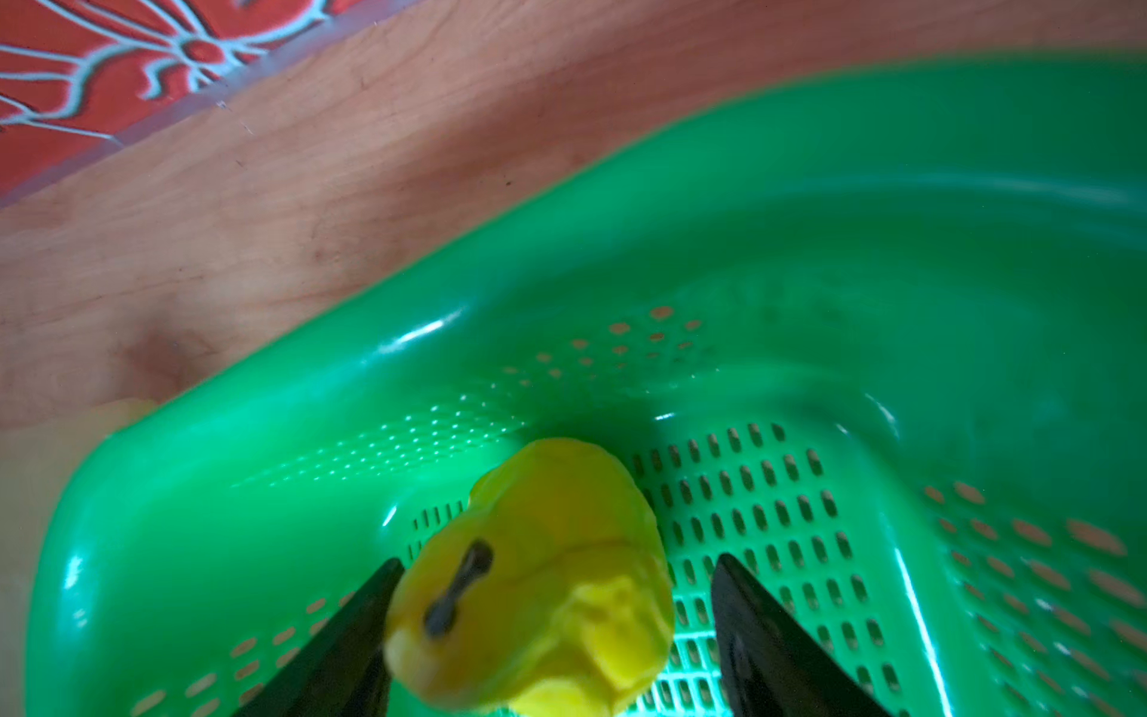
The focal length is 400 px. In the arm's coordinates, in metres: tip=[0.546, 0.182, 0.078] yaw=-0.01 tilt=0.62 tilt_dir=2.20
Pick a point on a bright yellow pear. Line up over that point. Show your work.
Bright yellow pear: at (540, 578)
Going straight down, the gripper lands at: (563, 578)
Offset right in the image ≈ -0.001 m
Offset up in the image ≈ 0.005 m
Image right, in the arm's axes = (cos(yaw), sin(yaw)) = (cos(-0.01), sin(-0.01)) = (1.000, -0.010)
Image up, in the arm's axes = (-sin(yaw), cos(yaw)) = (0.010, 1.000)
Move = offset right × image right + offset up × image up = -0.001 × (1.000, -0.010) + 0.005 × (0.010, 1.000) = (-0.001, 0.005) m
New position = tip + move = (0.546, 0.182) + (-0.001, 0.005) = (0.545, 0.187) m
Distance to move = √((-0.001)² + 0.005²) = 0.005 m
Lined up already (within 0.02 m)? 0.005 < 0.02, so yes
